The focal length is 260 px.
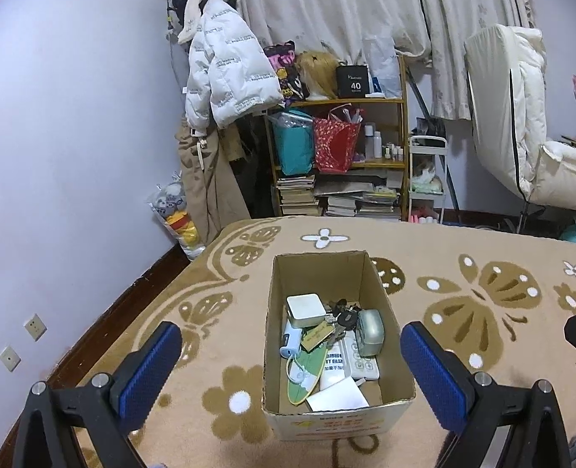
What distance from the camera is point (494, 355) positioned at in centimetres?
27.5

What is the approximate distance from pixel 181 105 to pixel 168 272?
101.7cm

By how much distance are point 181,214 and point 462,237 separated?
1230mm

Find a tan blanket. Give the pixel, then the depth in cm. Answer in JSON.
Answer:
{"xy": [484, 332], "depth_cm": 31.8}

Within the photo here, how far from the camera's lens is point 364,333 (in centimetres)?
29.4

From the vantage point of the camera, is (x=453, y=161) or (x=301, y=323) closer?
(x=301, y=323)

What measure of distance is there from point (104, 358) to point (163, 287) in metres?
1.041

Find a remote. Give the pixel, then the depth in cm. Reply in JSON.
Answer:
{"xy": [359, 359], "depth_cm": 30.6}

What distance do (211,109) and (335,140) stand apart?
1.832 ft

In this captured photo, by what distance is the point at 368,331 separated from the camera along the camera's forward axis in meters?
0.293

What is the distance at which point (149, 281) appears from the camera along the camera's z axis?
1.251m

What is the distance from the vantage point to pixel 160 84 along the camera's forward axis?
1188mm

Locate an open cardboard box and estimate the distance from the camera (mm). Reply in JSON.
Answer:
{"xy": [337, 420], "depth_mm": 191}

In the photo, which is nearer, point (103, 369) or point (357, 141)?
point (103, 369)

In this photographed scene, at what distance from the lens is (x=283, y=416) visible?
18.7 centimetres

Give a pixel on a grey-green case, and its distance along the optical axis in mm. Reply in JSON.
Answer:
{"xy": [371, 332], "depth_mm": 290}

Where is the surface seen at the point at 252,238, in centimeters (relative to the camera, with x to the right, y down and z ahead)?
(-9.7, 1.2, 70.3)

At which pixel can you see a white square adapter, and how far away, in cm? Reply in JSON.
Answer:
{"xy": [303, 309], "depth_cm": 36.5}

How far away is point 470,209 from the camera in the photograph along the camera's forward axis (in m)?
1.362

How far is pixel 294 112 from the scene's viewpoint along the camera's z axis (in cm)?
115.5

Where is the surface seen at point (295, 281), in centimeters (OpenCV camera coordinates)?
(1.2, 7.6, 41.7)

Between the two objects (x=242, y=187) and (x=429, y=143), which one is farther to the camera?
(x=242, y=187)

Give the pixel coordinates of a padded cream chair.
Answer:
(538, 142)
